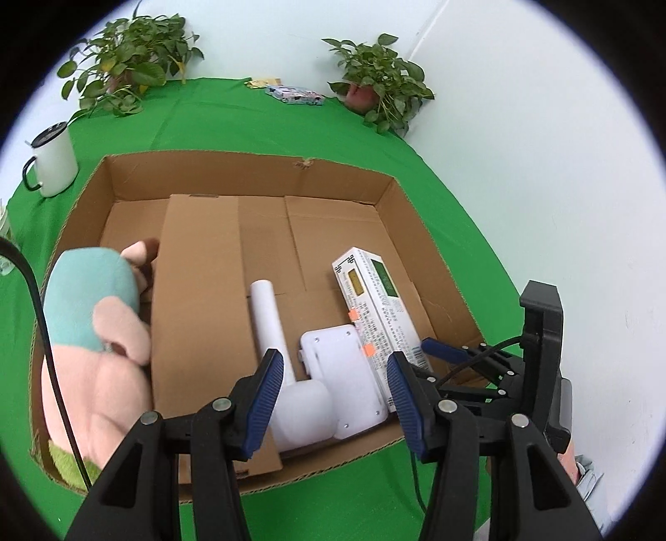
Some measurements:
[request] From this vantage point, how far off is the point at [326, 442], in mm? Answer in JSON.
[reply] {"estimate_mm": 216}
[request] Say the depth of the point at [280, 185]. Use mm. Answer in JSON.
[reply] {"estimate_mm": 354}
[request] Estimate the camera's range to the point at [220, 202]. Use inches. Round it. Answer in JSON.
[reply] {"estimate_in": 9}
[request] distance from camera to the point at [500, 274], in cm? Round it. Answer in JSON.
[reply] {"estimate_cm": 57}
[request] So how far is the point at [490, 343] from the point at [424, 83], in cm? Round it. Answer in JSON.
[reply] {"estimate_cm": 99}
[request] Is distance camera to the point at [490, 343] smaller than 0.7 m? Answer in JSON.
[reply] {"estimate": true}
